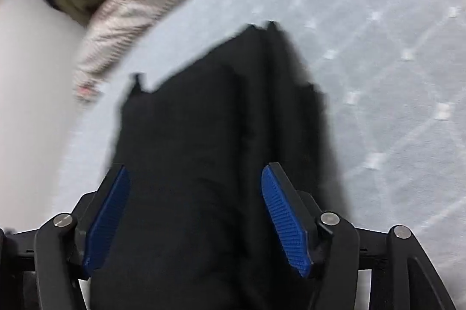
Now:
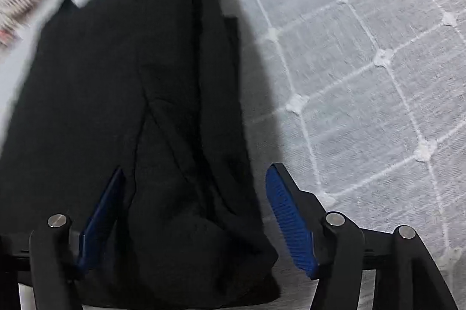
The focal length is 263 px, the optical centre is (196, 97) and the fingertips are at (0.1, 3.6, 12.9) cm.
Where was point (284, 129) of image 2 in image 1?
[364, 183]
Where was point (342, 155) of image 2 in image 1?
[410, 201]
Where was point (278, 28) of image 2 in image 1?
[355, 91]
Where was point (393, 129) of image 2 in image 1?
[452, 175]
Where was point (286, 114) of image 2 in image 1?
[366, 170]
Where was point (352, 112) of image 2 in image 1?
[418, 164]
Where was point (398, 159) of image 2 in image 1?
[455, 200]
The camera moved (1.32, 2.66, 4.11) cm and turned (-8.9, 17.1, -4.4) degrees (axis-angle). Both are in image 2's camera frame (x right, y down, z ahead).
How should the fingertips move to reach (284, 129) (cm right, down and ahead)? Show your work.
In image 1: (364, 183)
Lens distortion: too large to triangulate
Depth by eye ≈ 17.9 cm
Right of the camera ≈ 6.3 cm
Down from the camera ≈ 2.3 cm
From the fingertips = (right, down, depth) − fingertips = (6.3, 2.3, 17.9) − (0.1, 3.6, 12.9) = (6.2, -1.3, 5.0) cm
Is that point where the fingertips would close? no
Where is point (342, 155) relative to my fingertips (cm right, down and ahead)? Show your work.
In image 1: (410, 201)
Lens distortion: too large to triangulate
Depth by eye ≈ 14.7 cm
Right of the camera ≈ 9.3 cm
Down from the camera ≈ 3.7 cm
From the fingertips = (right, down, depth) − fingertips = (9.3, 3.7, 14.7) − (0.1, 3.6, 12.9) = (9.2, 0.1, 1.8) cm
Is that point where the fingertips would close? no
